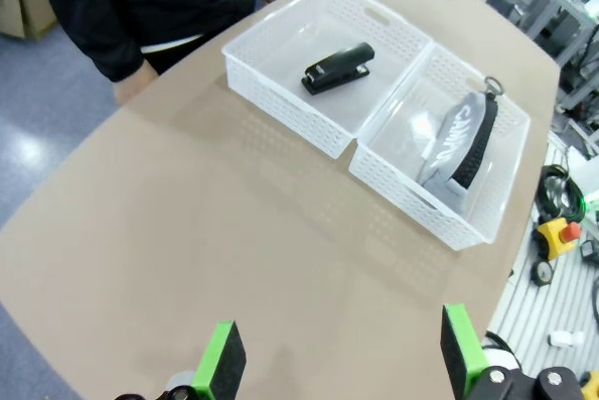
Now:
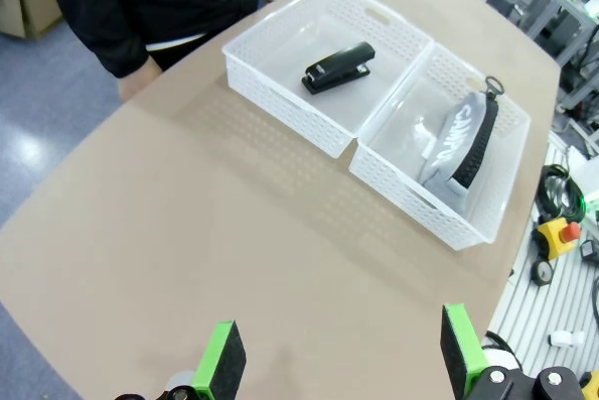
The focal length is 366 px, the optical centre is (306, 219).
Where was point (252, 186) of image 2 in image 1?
[251, 187]
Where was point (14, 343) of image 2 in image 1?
[14, 343]
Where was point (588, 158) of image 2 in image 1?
[588, 158]
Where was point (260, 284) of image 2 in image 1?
[259, 285]
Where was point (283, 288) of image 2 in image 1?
[283, 289]
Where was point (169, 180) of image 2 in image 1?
[169, 181]
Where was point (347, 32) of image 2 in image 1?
[347, 33]
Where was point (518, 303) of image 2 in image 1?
[518, 303]
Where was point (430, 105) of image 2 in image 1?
[430, 105]
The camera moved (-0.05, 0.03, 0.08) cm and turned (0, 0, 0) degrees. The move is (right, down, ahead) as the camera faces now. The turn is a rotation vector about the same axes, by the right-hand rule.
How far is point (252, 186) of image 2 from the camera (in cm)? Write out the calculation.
In image 1: (251, 187)
Lens distortion: small
Corrected for the turn = (251, 187) rotated by (0, 0, 0) degrees = (251, 187)
Parallax in x = 251 - 252 = -1 px, too small to triangulate
Depth ≈ 45.6 cm
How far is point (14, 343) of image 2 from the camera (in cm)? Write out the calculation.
In image 1: (14, 343)
Lens distortion: too large to triangulate
Depth ≈ 100.9 cm
